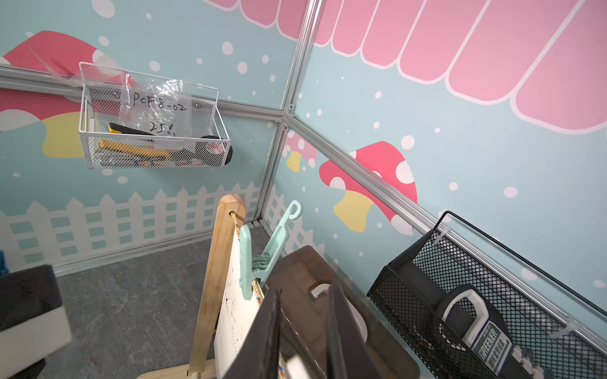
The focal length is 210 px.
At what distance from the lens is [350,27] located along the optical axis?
53.0 centimetres

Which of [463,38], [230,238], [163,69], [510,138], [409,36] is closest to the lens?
[230,238]

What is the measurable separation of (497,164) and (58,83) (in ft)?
2.552

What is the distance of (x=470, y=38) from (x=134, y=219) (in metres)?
0.886

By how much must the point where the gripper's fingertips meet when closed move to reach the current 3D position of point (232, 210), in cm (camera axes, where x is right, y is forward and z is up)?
(-6.5, 11.3, 2.6)

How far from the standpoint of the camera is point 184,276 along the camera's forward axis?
0.599 metres

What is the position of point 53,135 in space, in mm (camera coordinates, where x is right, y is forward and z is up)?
(-500, 431, 92)

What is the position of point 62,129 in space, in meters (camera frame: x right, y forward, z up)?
(-0.485, 0.435, 0.102)

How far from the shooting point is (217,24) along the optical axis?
489 mm

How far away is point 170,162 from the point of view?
456 millimetres

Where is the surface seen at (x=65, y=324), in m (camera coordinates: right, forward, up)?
(-0.135, 0.123, -0.076)

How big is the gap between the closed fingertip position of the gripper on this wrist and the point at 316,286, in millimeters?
392

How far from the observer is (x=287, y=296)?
1.368 ft

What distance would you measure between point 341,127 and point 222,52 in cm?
35.0

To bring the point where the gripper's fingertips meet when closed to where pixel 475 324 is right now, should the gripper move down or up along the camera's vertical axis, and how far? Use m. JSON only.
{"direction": "down", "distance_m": 0.131}

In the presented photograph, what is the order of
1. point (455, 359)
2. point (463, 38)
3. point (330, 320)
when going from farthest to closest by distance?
point (463, 38) > point (455, 359) > point (330, 320)

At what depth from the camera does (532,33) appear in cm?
30.8

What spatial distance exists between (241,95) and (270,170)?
278 millimetres

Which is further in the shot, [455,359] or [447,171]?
[447,171]

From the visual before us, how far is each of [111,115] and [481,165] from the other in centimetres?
70.9

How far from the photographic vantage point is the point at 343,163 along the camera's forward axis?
54.1 cm

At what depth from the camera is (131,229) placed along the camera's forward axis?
638mm

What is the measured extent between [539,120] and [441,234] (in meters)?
0.207

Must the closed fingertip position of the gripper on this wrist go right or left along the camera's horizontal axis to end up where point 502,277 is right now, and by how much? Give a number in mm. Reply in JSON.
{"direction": "right", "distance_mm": 307}

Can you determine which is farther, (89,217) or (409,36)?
(89,217)

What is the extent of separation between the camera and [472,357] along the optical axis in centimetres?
25.9
